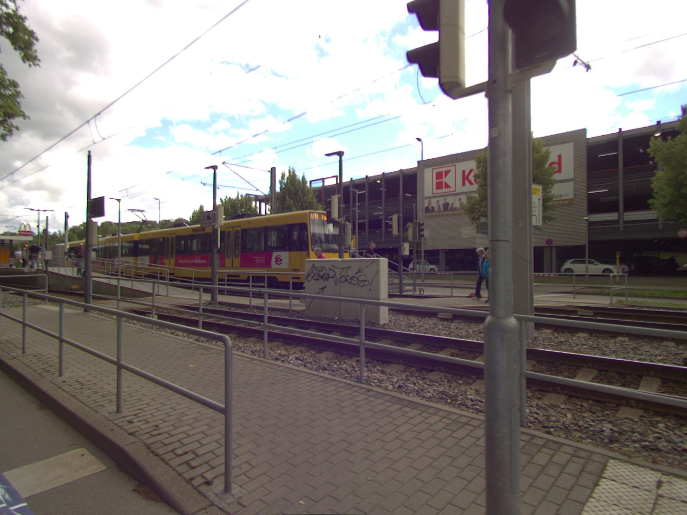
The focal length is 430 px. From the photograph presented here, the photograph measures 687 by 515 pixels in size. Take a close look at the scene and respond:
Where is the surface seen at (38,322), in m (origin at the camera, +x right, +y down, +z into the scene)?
(-6.74, 1.39, 9.14)

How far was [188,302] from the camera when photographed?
13653 millimetres

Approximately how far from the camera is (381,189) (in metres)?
53.6

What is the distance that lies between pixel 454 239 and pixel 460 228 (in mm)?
1179

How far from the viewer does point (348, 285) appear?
972cm

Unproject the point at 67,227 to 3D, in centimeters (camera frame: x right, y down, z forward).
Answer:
(-3101, -328, 4661)

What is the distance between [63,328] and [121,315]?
246cm

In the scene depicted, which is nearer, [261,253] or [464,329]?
[464,329]

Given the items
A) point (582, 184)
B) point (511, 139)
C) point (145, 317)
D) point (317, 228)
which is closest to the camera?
point (511, 139)

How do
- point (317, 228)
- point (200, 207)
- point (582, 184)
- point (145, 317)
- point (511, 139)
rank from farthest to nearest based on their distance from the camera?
point (200, 207), point (582, 184), point (317, 228), point (145, 317), point (511, 139)

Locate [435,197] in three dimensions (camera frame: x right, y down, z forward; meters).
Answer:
(9.17, -5.89, 43.59)

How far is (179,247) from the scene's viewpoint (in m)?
26.0

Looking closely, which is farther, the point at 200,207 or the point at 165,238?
the point at 200,207

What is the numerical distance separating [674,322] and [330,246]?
13.1 m

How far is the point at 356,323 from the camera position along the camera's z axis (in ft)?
30.9

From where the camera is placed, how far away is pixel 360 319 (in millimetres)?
9500

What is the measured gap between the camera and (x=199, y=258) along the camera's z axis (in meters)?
24.0

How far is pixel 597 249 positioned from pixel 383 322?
155 ft

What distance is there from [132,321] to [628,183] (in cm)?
3596

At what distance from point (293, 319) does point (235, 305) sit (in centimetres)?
297

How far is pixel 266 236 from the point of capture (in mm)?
19757

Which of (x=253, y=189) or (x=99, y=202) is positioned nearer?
(x=99, y=202)

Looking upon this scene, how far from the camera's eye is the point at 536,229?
7908 mm
